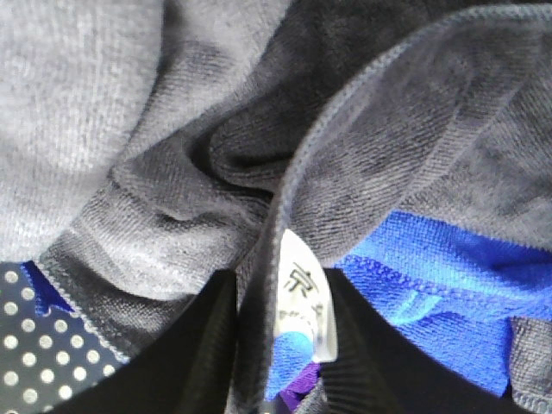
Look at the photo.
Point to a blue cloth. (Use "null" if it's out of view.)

(449, 285)

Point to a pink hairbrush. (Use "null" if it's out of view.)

null

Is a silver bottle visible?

No.

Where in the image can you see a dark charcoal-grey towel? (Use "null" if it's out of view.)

(388, 147)

